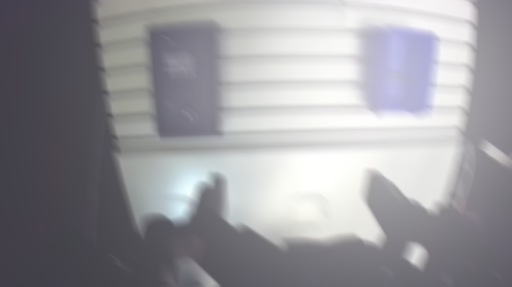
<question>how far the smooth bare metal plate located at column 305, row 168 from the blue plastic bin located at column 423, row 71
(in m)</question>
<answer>0.309</answer>
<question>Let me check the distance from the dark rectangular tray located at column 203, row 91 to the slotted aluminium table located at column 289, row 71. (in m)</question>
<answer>0.165</answer>
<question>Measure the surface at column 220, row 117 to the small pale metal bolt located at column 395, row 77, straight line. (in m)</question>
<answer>0.355</answer>
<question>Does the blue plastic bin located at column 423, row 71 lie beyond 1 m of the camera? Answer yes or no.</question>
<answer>no</answer>
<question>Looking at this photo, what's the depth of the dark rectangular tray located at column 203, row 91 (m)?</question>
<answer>0.537</answer>
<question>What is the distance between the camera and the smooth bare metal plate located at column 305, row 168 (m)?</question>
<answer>0.592</answer>
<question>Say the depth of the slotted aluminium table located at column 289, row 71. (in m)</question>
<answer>0.524</answer>
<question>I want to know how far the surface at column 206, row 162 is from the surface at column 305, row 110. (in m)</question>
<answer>0.222</answer>
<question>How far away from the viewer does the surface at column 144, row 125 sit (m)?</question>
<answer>0.575</answer>
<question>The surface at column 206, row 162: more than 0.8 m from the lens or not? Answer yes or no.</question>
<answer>no</answer>
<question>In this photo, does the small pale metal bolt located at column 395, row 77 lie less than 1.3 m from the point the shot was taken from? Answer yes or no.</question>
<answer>yes</answer>
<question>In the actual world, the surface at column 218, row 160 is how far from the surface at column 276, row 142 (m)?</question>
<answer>0.122</answer>
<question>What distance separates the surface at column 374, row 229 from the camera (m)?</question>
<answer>0.659</answer>
